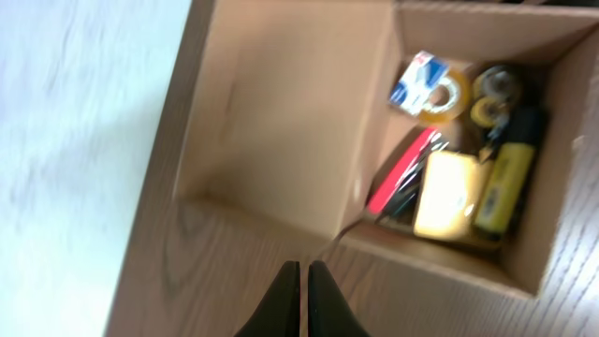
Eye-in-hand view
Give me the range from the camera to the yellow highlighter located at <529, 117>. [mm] 248 millimeters.
